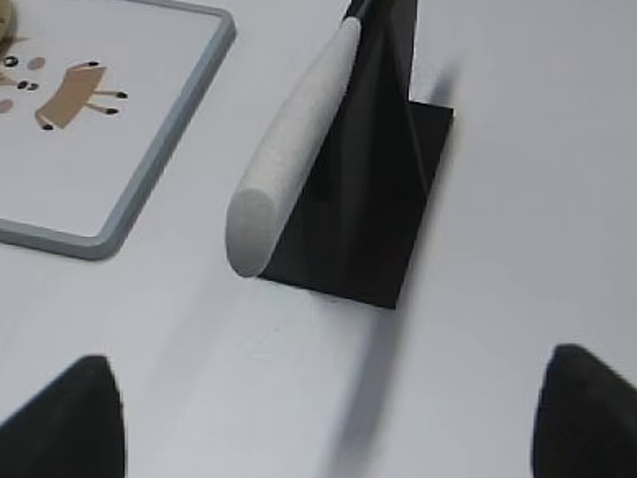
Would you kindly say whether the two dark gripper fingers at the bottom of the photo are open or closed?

They are open.

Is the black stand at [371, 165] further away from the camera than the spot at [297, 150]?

yes

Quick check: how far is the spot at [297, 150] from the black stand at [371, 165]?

About 14.1 cm, straight-line.

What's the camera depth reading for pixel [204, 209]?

47.7 cm or so.

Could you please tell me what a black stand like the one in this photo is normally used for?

It is normally used to hold up or support other things.

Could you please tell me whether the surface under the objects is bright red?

No, it isn't.

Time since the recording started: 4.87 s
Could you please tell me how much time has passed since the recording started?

4.87 seconds have passed since the recording started.

